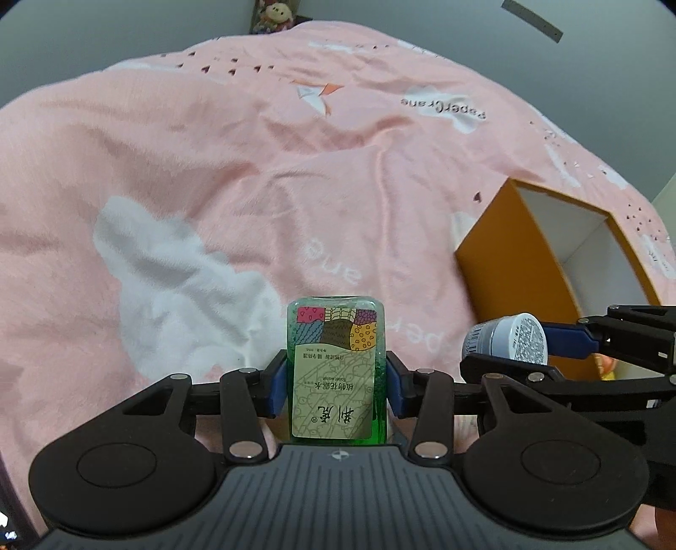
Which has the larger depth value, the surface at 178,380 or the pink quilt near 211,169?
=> the pink quilt near 211,169
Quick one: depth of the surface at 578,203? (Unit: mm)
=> approx. 280 mm
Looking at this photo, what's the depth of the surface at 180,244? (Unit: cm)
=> approx. 17.4 cm
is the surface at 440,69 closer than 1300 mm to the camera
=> yes
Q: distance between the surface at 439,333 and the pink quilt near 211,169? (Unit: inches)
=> approx. 8.5 in
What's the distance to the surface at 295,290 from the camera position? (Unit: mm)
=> approx. 222 mm
